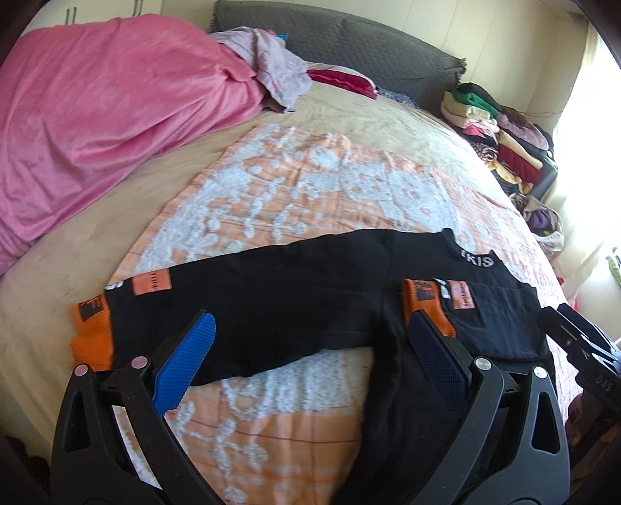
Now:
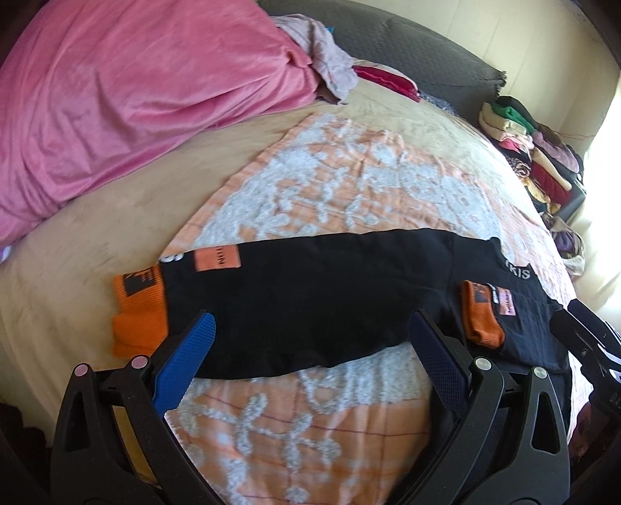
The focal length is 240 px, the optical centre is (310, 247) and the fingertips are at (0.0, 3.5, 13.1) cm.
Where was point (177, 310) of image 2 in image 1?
[120, 330]
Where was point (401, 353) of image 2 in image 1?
[327, 361]
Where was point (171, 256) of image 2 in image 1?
[113, 284]
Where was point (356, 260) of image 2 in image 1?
[278, 272]
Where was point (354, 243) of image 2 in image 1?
[276, 255]
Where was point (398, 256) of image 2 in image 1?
[323, 262]
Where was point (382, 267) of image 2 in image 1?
[305, 275]
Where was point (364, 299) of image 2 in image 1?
[283, 309]
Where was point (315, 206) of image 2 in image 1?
[243, 222]
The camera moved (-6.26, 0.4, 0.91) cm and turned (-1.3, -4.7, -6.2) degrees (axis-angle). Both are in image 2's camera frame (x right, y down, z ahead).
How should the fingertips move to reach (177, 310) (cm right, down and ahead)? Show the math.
Match in image 1: (120, 330)
Lens distortion: too large to triangulate
Estimated depth ≈ 16.5 cm
Right of the camera ≈ -10.5 cm
Down from the camera ≈ 5.0 cm
From the fingertips = (right, down, depth) - fingertips = (-10.5, 5.0, 16.5) - (0.0, 3.5, 13.1) = (-10.5, 1.5, 3.4) cm
Between the fingers? no
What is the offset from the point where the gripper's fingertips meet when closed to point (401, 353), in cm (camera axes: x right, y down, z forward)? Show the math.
Match in image 1: (327, 361)
Lens distortion: too large to triangulate
Estimated depth ≈ 19.5 cm
Right of the camera ≈ 8.4 cm
Down from the camera ≈ 9.8 cm
From the fingertips = (right, down, depth) - fingertips = (8.4, 9.8, 19.5) - (0.0, 3.5, 13.1) = (8.4, 6.3, 6.4) cm
Between the fingers? no
